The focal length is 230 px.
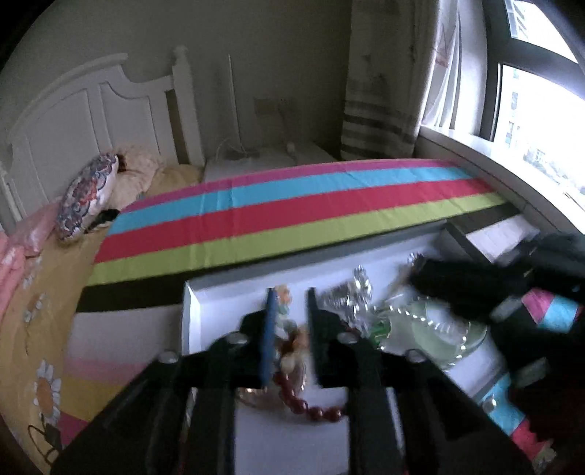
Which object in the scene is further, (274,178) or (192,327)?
(274,178)

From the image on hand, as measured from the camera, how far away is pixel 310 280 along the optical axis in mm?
207

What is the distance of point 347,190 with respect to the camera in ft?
1.140

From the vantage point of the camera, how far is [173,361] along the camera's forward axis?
0.205 feet

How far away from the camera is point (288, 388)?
0.121 m

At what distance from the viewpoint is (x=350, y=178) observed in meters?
0.382

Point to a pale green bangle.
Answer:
(450, 336)

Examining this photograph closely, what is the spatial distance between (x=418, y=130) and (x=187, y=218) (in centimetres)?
70.9

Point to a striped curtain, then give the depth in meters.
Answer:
(380, 120), 0.696 meters

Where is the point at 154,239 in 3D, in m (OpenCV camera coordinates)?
(-0.192, 0.000, 0.274)

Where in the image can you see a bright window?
(541, 120)

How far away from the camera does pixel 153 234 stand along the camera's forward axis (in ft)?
0.930

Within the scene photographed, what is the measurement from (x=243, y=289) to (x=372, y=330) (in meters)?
0.115

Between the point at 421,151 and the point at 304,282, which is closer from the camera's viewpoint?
the point at 304,282

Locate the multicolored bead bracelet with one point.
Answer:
(288, 328)

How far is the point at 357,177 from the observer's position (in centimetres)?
38.6

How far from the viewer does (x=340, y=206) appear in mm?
312

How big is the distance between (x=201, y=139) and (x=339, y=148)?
675 millimetres

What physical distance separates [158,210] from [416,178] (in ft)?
1.577

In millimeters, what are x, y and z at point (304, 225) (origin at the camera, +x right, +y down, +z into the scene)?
(16, -18, 282)

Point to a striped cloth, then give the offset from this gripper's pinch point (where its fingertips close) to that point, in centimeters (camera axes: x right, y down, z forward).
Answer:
(292,215), offset (0.1, -6.7, 16.9)

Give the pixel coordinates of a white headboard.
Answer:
(91, 109)

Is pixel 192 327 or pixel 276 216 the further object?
pixel 276 216
